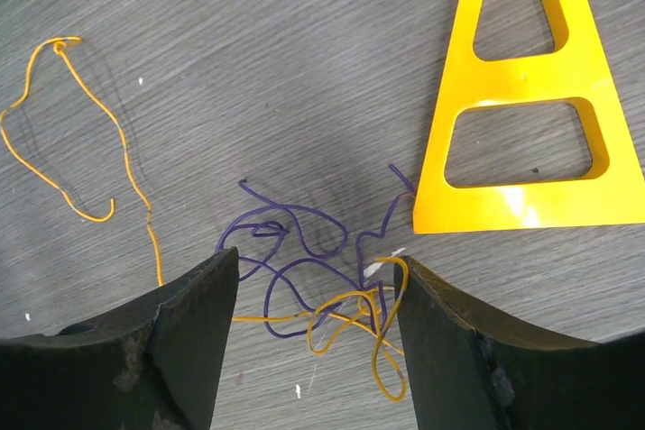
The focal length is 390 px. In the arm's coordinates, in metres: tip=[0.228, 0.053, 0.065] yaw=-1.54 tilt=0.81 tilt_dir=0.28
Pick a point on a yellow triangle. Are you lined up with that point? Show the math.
Yellow triangle: pixel (600, 198)
Going straight down, the gripper lands at: (342, 239)
Error right in the image: about 0.111 m
Error up in the image: about 0.025 m
Image right, in the arm's axes = (cos(yaw), sin(yaw)) = (cos(-1.54), sin(-1.54)) = (0.031, -1.000)
Image up, in the arm's axes = (-sin(yaw), cos(yaw)) = (1.000, 0.031)
Move = error right * image right + error up * image up = 0.111 * (0.031, -1.000) + 0.025 * (1.000, 0.031) = (0.028, -0.110) m
Goal = tip + move = (0.228, 0.053) + (0.028, -0.110) = (0.256, -0.057) m
Length of the move = sqrt(0.028^2 + (-0.110)^2) = 0.114 m
Lined up (within 0.02 m)? 0.114 >= 0.02, so no
